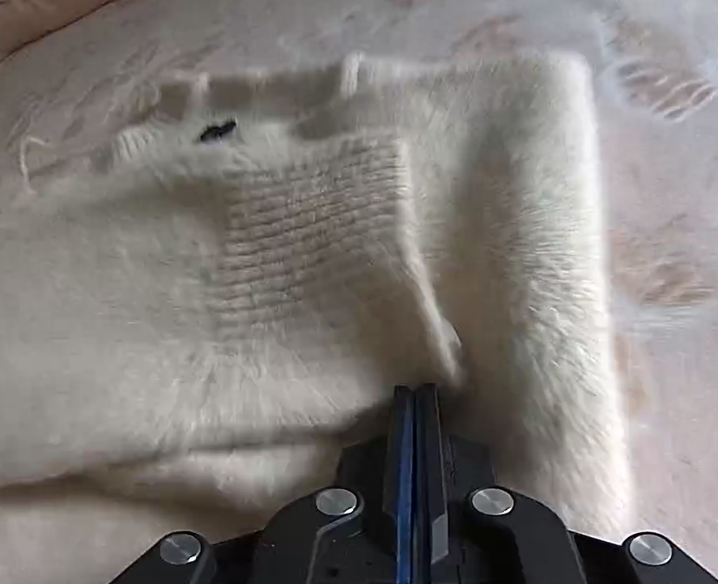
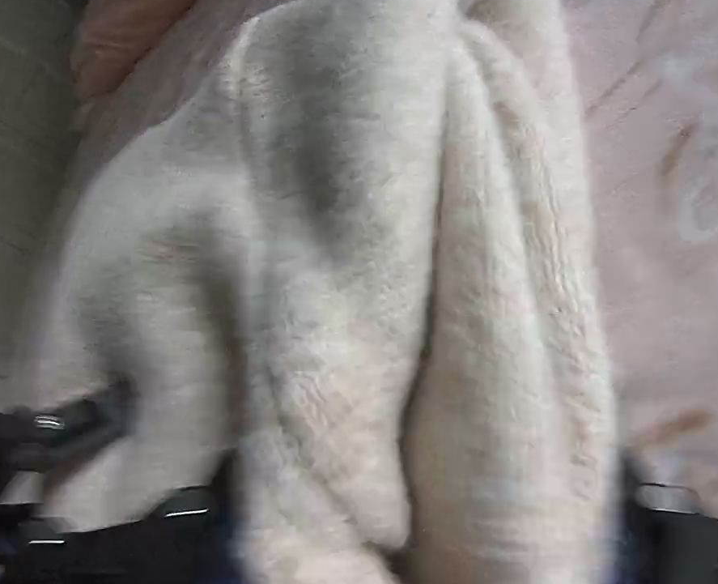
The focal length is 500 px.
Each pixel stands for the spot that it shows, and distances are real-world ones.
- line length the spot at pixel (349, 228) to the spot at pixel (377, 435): 42 millimeters
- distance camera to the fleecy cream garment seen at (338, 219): 105 millimeters
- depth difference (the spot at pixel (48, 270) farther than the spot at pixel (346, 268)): 547 millimeters
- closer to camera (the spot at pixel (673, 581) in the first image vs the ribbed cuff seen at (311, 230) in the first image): The spot at pixel (673, 581) in the first image
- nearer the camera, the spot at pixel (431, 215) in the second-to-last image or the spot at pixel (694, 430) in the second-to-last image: The spot at pixel (694, 430) in the second-to-last image
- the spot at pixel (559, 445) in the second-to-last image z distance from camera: 96 millimeters
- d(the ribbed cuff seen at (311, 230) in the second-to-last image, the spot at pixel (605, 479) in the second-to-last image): 97 millimeters
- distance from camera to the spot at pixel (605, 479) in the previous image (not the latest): 92 millimeters
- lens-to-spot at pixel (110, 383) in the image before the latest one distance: 135 millimeters
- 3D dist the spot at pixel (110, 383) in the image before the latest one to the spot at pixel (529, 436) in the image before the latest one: 116 millimeters
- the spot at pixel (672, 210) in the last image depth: 108 millimeters
